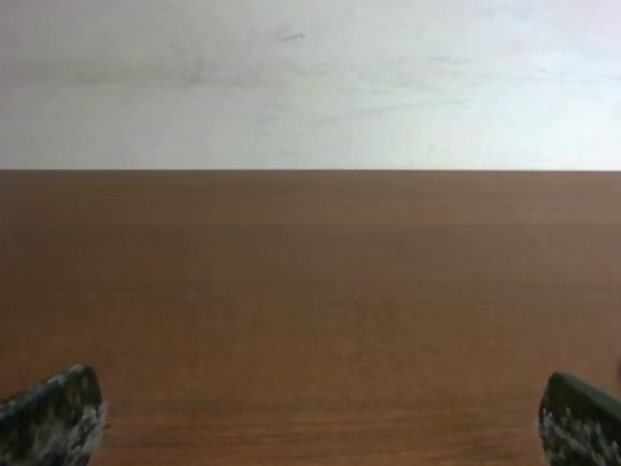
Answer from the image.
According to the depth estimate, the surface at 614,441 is 72 mm from the camera.
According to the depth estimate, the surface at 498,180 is 584 mm from the camera.
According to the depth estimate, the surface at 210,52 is 553 mm from the camera.
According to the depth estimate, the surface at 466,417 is 281 mm from the camera.
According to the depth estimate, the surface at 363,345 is 337 mm from the camera.
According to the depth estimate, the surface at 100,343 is 344 mm from the camera.
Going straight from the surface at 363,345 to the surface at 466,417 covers 87 mm.
